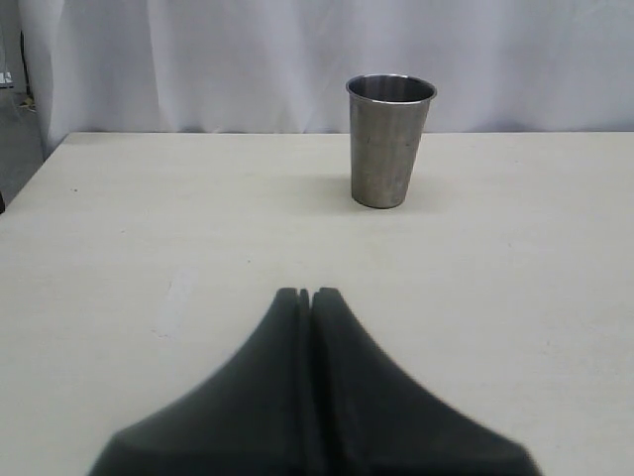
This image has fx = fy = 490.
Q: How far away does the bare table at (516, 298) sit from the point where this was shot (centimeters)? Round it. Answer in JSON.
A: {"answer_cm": 40}
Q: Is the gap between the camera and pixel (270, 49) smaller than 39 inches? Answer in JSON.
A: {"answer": true}
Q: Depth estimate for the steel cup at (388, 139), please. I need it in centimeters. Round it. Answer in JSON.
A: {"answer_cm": 46}
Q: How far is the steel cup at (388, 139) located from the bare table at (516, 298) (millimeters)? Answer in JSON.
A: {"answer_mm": 180}
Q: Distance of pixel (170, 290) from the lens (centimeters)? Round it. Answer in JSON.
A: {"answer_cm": 39}
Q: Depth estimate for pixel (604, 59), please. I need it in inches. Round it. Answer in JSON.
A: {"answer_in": 25}
